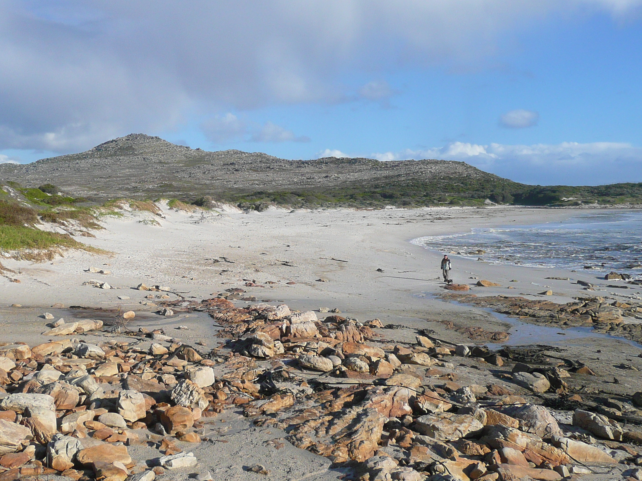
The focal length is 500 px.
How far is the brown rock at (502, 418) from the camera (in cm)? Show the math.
Opposite edges: (486, 417), (519, 421)
True span ≈ 36.0 cm
Apparent span = √((519 − 486)² + (421 − 417)²) = 33 px
Distance from the camera = focal length × true span ÷ apparent span = 500 × 36.0 ÷ 33 = 545.5 cm
